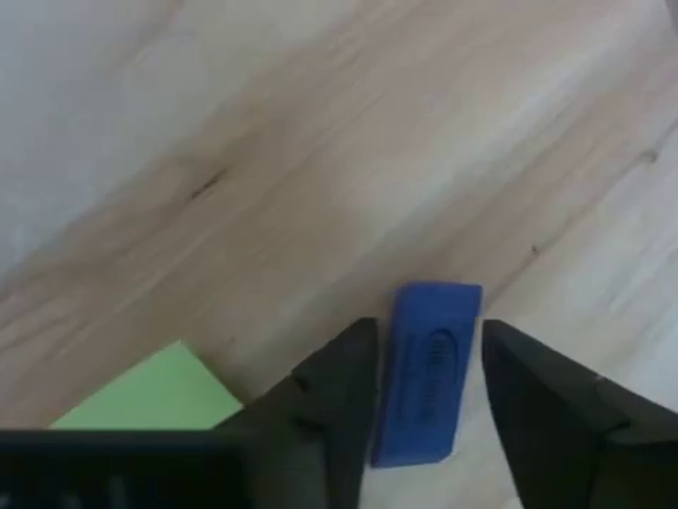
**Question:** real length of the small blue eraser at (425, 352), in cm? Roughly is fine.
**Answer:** 4 cm

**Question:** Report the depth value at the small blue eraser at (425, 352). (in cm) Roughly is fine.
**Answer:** 10 cm

